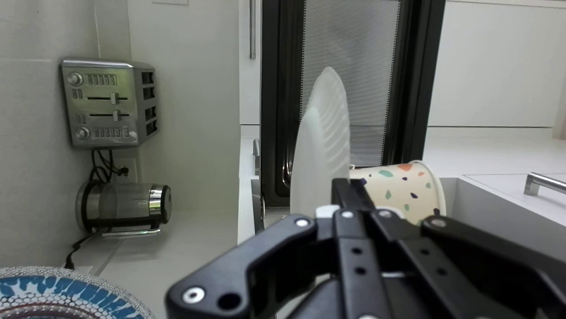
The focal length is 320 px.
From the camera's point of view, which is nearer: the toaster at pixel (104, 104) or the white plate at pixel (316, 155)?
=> Should be the white plate.
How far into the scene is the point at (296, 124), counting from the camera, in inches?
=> The point at (296, 124) sits about 19in away.
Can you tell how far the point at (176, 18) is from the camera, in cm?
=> 115cm, roughly.
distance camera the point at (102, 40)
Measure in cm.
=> It's 113cm away.
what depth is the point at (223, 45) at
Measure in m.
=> 1.19m.
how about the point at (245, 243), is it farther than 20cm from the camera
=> No
